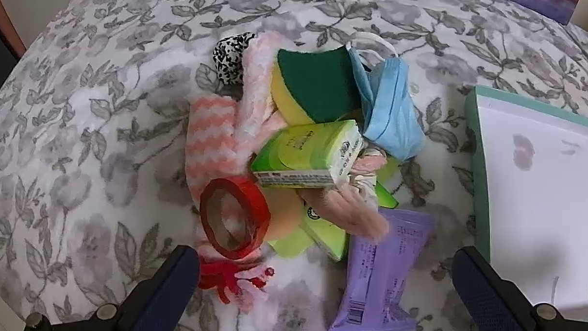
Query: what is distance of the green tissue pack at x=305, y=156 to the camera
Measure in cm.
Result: 18.1cm
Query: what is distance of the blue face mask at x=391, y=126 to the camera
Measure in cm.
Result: 20.6cm
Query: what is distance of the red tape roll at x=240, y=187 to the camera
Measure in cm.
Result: 18.7cm
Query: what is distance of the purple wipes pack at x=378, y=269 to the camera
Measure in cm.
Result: 18.6cm
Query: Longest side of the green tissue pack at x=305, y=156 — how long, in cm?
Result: 7.3cm
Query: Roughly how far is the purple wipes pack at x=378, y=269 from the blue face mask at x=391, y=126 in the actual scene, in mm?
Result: 99mm
